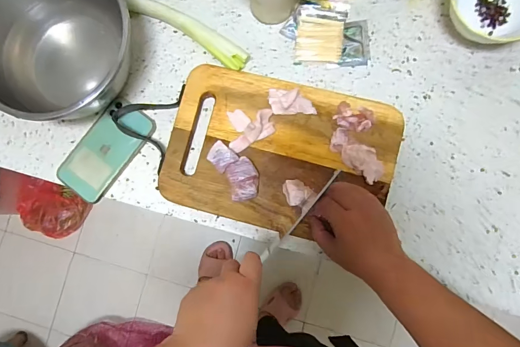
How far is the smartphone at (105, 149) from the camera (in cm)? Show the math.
Edge pixels: (141, 111), (76, 193)
True size across the view ~ 15.3 cm
Size in pixels = sqrt((141 - 76)**2 + (193 - 111)**2) = 105 px
Focal length ~ 340 px
Distance from the camera = focal length * true size / size in pixels = 340 * 15.3 / 105 = 49.5 cm
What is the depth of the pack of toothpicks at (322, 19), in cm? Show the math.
Edge pixels: (280, 33), (368, 33)
True size across the view ~ 12.5 cm
Size in pixels = 368 - 280 = 88 px
Distance from the camera = focal length * true size / size in pixels = 340 * 12.5 / 88 = 48.3 cm
